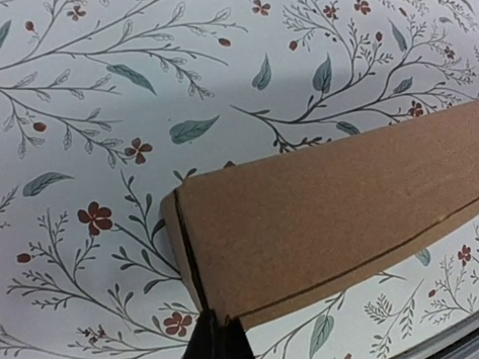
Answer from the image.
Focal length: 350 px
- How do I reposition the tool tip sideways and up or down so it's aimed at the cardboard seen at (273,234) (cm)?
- Aligning the claw with the cardboard in the gripper frame takes 1.8 cm right and 1.5 cm up.
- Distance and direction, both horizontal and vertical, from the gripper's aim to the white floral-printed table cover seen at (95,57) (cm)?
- Before approaching the white floral-printed table cover, the arm must first move 7.7 cm left and 5.3 cm up.
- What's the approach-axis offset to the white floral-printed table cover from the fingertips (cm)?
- Along the tool axis, the white floral-printed table cover sits beyond the tool tip by 14.5 cm.
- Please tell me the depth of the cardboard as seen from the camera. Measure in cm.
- Looking through the camera, the cardboard is about 10.9 cm away.
